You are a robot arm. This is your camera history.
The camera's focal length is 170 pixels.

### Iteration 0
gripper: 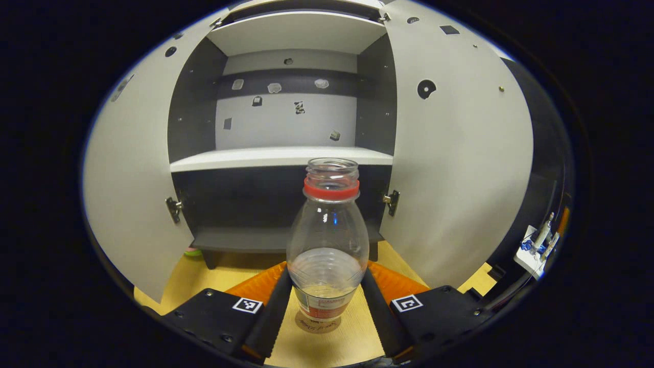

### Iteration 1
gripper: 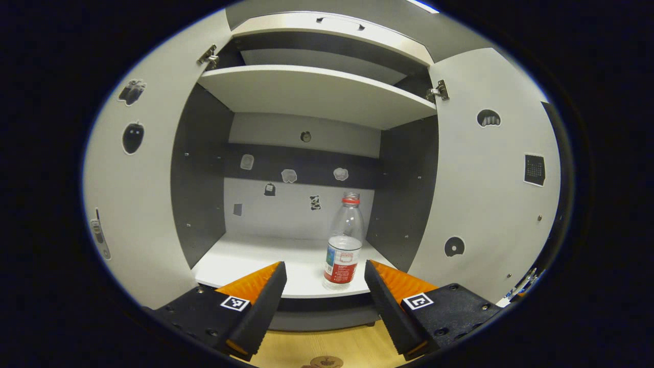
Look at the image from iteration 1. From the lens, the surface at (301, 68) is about 199mm away.
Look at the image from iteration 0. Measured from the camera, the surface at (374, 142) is 410mm away.
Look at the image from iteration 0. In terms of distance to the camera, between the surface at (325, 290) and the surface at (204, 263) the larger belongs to the surface at (204, 263).
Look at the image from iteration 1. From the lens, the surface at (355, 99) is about 302mm away.
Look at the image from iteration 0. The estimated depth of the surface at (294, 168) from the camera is 514mm.
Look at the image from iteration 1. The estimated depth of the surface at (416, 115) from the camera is 310mm.
